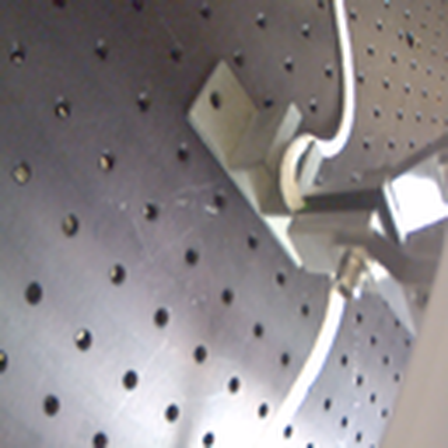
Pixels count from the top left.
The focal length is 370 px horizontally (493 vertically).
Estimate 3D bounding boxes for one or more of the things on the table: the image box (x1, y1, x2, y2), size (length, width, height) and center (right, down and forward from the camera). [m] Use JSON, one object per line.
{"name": "metal bracket", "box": [189, 63, 301, 266], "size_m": [0.083, 0.030, 0.028], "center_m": [0.023, -0.020, 0.171]}

